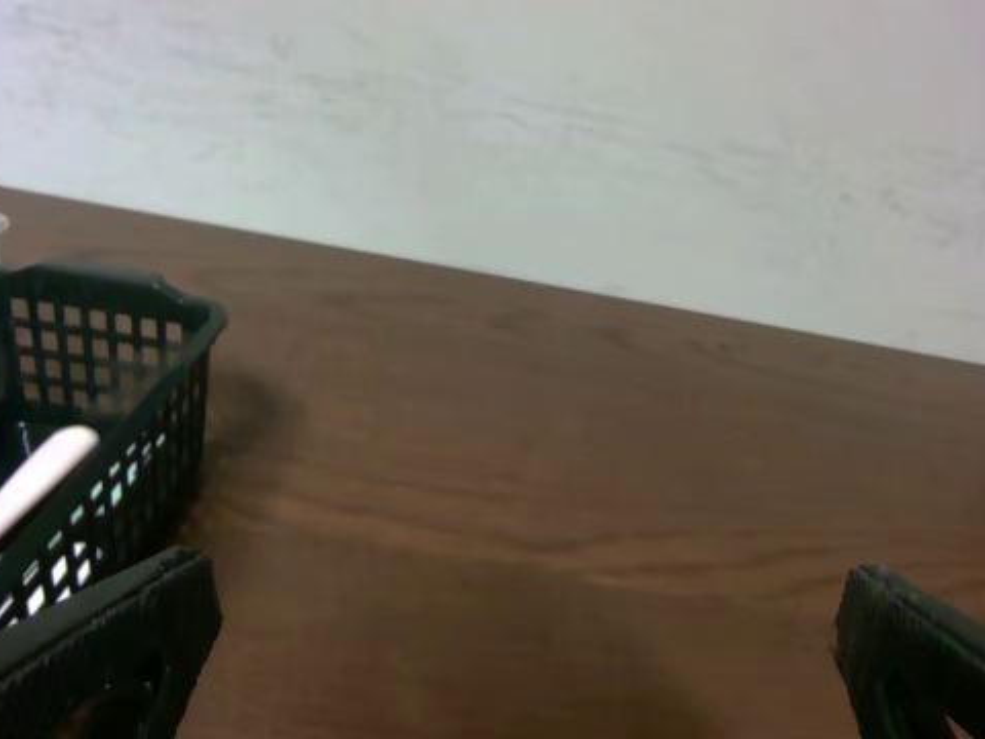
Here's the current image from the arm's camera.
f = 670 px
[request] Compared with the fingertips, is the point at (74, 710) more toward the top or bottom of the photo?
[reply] The point at (74, 710) is nearer the bottom of the photo than the fingertips.
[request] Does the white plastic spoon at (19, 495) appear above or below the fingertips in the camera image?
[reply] The white plastic spoon at (19, 495) appears above the fingertips in the camera image.
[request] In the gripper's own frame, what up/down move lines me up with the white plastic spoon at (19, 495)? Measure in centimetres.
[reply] The up/down move of the end effector in its own frame that lines it up with the white plastic spoon at (19, 495) is 9.9 cm down.
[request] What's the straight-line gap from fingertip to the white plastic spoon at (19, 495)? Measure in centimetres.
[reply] The straight-line distance between the gripper tips and the white plastic spoon at (19, 495) is 29.1 cm.
